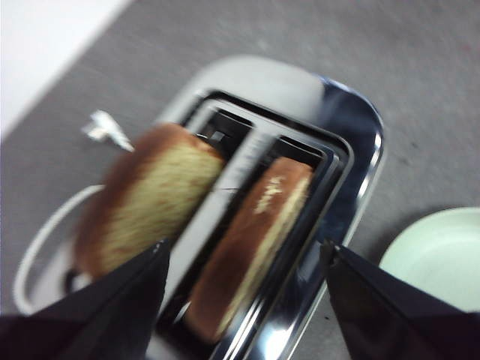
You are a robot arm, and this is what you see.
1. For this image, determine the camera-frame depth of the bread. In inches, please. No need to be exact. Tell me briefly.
8 inches, roughly.
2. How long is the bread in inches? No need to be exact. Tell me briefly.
Estimated 4 inches.
